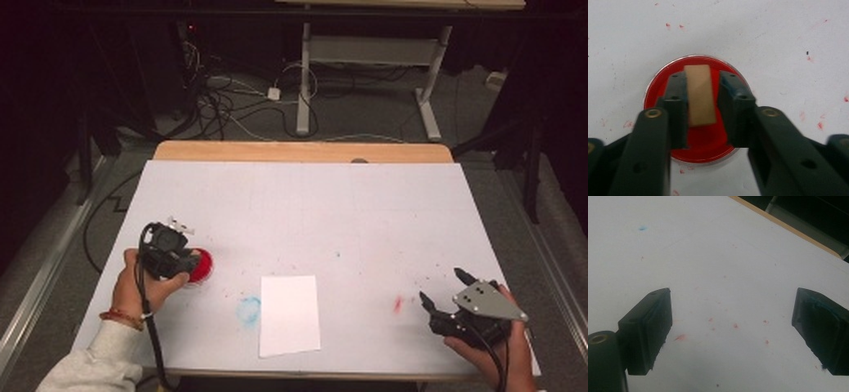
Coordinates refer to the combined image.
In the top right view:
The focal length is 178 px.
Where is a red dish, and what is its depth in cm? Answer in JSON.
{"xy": [700, 141], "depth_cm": 12.2}
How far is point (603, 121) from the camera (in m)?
0.14
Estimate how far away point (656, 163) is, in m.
0.05
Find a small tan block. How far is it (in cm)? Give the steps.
Pixel: (700, 95)
Edge pixels: (697, 64), (702, 125)
Apparent span = sqrt((702 - 697)^2 + (125 - 64)^2) = 61 px
True span ≈ 3.6 cm
Distance from the camera = focal length * true span / apparent span = 178 * 3.6 / 61 = 10.5 cm
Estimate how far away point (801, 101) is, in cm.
13.7
